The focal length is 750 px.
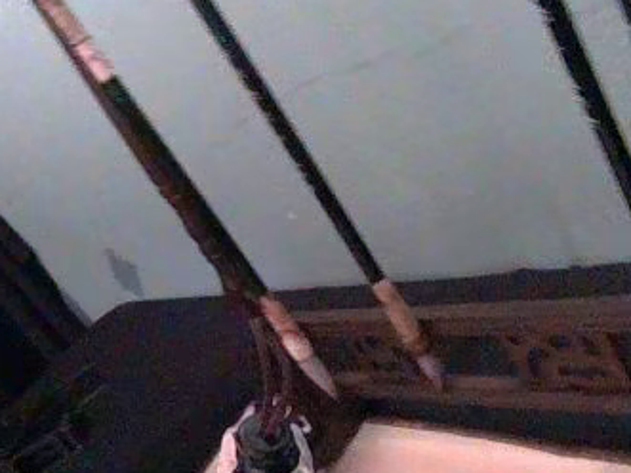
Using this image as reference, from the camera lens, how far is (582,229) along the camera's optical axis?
1.622ft

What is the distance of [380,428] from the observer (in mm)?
475

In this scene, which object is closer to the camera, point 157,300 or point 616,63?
point 616,63

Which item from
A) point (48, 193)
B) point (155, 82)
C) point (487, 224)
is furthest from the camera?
point (48, 193)

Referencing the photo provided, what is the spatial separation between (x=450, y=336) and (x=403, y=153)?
0.694ft

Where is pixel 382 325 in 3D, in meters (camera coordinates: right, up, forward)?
(0.032, -0.044, 0.371)

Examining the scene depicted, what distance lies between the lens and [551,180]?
48.2 cm

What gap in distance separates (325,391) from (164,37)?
314 mm

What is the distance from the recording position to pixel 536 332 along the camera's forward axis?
0.32 meters

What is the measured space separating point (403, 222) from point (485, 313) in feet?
0.82

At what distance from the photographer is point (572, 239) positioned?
1.652 feet

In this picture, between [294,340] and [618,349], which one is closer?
[618,349]

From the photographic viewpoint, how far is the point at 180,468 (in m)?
0.56

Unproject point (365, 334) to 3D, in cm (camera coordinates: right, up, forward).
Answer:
(2.5, -5.1, 38.7)

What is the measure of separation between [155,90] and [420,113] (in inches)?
9.67

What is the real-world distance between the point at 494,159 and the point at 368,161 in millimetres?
98

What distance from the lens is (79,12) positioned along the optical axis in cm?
61.7

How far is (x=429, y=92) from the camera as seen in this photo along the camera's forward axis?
487 millimetres

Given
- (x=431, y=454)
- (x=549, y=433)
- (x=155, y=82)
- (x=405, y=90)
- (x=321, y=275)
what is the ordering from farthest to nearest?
(x=321, y=275) → (x=155, y=82) → (x=405, y=90) → (x=431, y=454) → (x=549, y=433)

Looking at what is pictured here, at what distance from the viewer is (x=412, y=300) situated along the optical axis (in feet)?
1.93

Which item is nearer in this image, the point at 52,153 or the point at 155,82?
the point at 155,82

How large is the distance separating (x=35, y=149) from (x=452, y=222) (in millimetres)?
494

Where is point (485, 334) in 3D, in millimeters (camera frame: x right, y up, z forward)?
(74, -44, 339)
